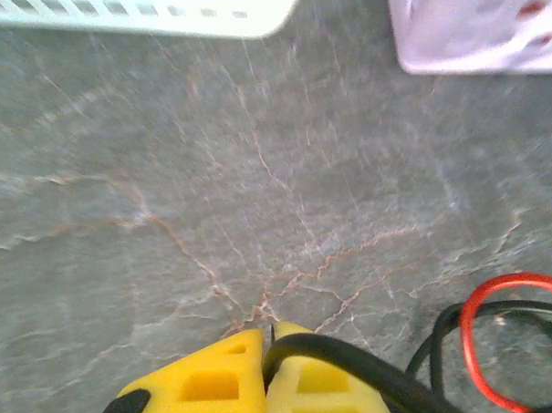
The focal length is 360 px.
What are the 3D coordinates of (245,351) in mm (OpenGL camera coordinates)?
(-7, -31, -77)

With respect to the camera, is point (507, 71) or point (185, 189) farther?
point (507, 71)

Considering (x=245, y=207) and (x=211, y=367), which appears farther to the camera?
(x=245, y=207)

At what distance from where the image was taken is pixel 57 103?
0.135 metres

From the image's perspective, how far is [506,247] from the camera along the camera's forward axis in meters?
0.134

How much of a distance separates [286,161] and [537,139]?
10.4 centimetres

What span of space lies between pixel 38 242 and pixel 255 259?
0.075m

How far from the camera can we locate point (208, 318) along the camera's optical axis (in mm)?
118

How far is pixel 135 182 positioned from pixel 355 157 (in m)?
0.083

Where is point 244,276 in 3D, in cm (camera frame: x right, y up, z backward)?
(-1.1, -2.4, -12.3)

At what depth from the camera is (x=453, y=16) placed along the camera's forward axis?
0.387 ft

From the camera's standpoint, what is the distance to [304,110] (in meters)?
0.142

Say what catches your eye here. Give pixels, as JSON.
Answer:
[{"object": "black cable", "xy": [365, 366]}]

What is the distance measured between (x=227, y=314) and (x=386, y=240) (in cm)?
6.2

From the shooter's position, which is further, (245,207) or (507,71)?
(507,71)

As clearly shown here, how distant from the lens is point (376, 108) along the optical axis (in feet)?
0.477

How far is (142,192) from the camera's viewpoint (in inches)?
5.04

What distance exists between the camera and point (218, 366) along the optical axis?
7.1cm
